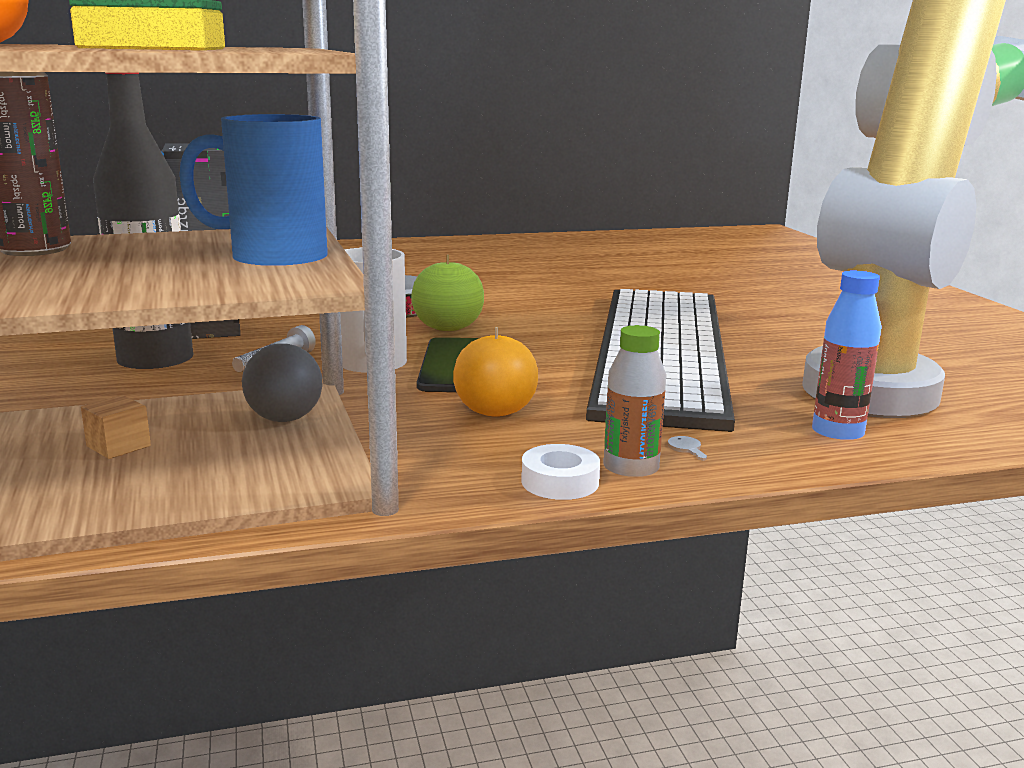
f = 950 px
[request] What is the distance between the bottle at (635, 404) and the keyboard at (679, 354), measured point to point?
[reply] approx. 28.4 cm
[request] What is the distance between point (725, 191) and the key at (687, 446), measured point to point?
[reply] approx. 105.3 cm
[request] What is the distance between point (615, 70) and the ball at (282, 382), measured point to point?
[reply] approx. 105.3 cm
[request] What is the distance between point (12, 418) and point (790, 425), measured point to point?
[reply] approx. 67.7 cm
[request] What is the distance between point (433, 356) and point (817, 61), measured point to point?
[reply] approx. 297.1 cm
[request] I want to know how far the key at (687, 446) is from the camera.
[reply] approx. 80.0 cm
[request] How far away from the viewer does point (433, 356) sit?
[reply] approx. 99.6 cm
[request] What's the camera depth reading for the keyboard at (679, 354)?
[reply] approx. 99.8 cm
